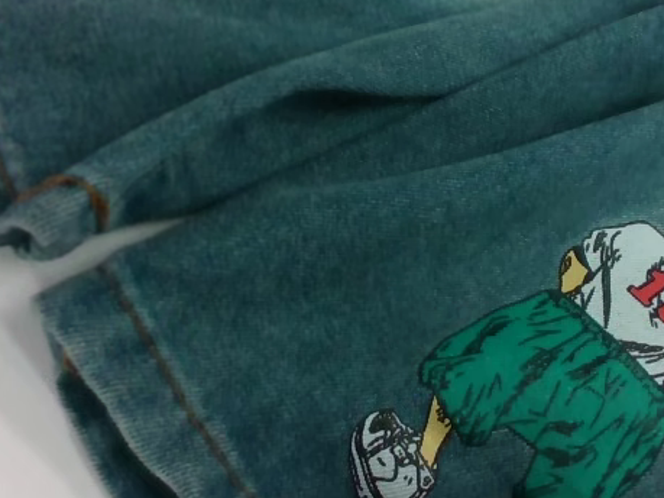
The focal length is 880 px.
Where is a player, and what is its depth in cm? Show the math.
Position in the image: (585, 368)
Edges: (505, 305), (634, 483)
Size in the image = √((634 − 505)² + (483 − 305)²) = 220 px
Real size ≈ 5.8 cm
Distance = focal length × real size / size in the image = 880 × 5.8 / 220 = 23.2 cm
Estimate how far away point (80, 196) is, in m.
0.185
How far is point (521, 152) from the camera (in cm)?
24.6
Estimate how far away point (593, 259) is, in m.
0.261
